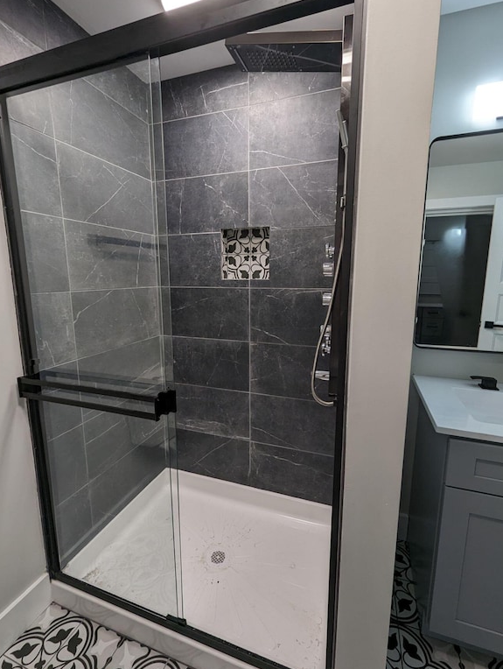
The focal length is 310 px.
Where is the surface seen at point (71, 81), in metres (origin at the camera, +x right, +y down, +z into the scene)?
(-0.66, -0.93, 1.14)

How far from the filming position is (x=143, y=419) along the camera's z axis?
1225 mm

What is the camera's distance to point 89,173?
4.46 feet

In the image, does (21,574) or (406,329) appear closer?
(406,329)

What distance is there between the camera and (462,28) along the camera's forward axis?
1.31 metres

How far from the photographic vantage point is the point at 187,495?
213cm

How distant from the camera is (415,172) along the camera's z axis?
0.65 metres

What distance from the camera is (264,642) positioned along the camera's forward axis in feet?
4.15

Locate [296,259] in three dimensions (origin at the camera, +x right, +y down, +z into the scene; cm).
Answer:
(25, -41, 169)

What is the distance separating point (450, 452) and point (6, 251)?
67.6 inches

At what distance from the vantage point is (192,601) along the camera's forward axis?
1.44 m

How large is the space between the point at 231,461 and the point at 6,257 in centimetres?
162

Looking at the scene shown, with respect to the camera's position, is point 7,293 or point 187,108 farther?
point 187,108

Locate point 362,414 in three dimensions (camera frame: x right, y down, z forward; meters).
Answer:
(0.27, 0.19, 0.76)

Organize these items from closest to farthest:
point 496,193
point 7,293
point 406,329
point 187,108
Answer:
point 406,329 → point 7,293 → point 496,193 → point 187,108

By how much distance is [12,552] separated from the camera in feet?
4.14

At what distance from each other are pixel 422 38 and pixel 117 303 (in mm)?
1373

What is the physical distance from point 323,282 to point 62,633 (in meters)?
1.89

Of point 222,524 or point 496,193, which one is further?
point 222,524

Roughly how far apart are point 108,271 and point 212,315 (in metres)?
0.65

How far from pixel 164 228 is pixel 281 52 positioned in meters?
0.84

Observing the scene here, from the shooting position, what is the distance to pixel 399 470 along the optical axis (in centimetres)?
77

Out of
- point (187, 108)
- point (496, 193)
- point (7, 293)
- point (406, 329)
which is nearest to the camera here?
point (406, 329)
